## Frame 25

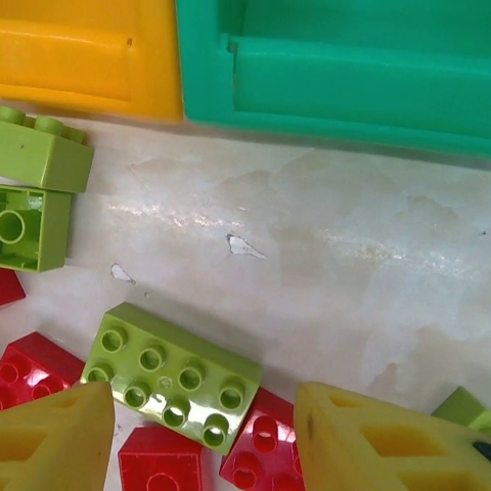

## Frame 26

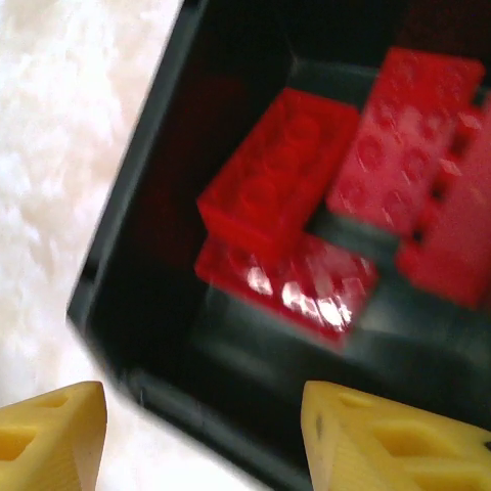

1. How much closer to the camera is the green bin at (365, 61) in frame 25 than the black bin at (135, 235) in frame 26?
3.2 cm
